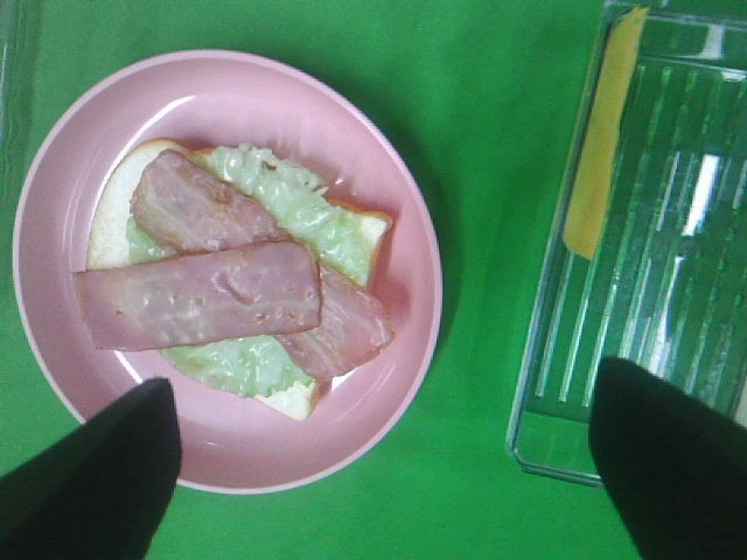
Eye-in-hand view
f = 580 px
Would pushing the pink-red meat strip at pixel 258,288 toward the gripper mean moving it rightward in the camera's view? yes
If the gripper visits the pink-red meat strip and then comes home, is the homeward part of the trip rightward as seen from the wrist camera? yes
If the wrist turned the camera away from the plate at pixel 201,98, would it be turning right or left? right
